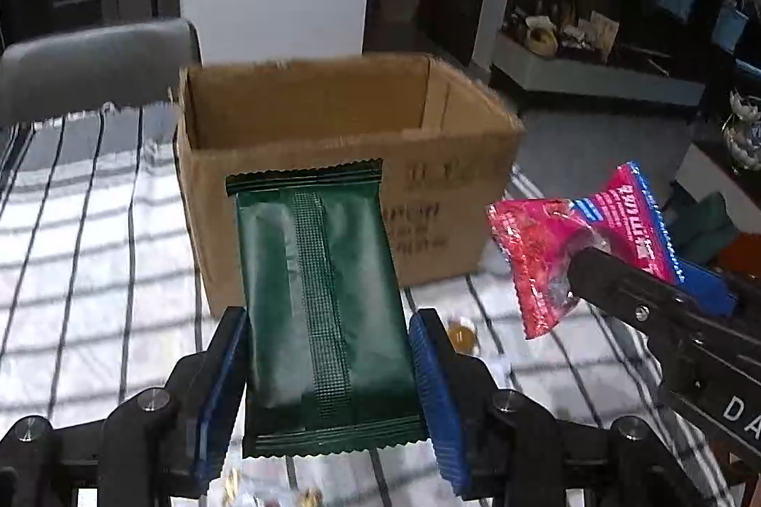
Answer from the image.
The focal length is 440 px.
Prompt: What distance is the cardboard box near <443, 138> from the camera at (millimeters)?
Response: The depth is 270 mm.

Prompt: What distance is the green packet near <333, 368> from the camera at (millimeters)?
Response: The depth is 107 mm.

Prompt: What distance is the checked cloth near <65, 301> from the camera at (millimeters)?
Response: The depth is 331 mm.

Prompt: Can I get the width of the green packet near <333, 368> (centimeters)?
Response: I'd estimate 4.2 cm.

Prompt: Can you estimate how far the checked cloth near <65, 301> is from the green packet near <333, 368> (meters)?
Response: ~0.328 m

